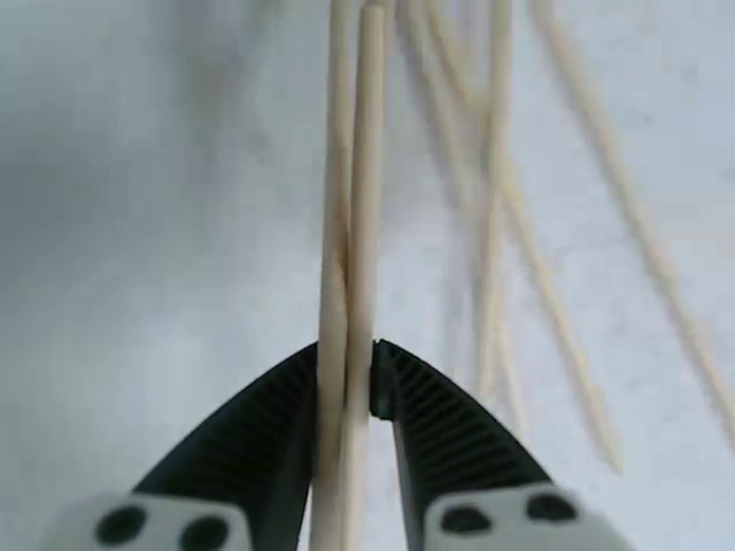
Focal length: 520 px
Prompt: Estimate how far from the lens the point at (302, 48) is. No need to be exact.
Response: 153 millimeters

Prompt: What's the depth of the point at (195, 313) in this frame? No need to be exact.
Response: 161 millimeters

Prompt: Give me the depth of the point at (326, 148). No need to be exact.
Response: 158 millimeters

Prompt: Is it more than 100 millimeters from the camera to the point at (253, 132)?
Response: yes

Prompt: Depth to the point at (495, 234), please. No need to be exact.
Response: 170 millimeters

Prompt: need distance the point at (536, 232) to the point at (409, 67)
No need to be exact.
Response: 67 millimeters

